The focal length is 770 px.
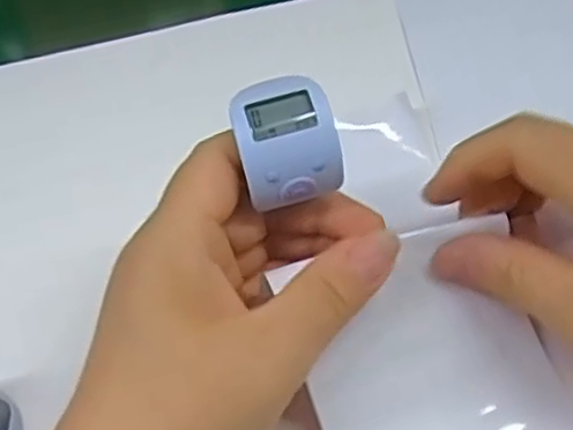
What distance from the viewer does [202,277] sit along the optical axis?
0.735 feet

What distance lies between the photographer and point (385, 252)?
235mm

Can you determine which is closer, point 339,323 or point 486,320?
point 339,323

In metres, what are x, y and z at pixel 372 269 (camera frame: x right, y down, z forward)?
(0.026, 0.017, 0.234)

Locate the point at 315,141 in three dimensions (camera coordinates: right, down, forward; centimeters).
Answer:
(0.9, -2.3, 23.8)

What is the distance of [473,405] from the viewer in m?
0.265

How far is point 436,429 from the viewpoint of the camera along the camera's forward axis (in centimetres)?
26.3

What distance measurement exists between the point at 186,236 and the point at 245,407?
5.2cm

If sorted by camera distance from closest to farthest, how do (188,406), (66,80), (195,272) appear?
1. (188,406)
2. (195,272)
3. (66,80)

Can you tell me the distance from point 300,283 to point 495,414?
9.0 cm

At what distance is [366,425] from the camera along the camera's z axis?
0.846 ft

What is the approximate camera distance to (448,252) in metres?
0.265

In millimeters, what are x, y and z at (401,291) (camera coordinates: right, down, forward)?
(40, 27, 268)

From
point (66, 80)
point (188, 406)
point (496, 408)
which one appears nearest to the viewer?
point (188, 406)

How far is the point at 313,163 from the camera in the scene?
0.240m

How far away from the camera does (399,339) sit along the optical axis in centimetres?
26.6

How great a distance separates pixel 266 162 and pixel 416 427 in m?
0.104

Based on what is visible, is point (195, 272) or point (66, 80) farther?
point (66, 80)

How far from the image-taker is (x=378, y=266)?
0.235 meters

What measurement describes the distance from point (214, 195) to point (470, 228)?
0.089 meters

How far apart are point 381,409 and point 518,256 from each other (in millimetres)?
69

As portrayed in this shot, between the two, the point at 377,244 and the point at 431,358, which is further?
the point at 431,358
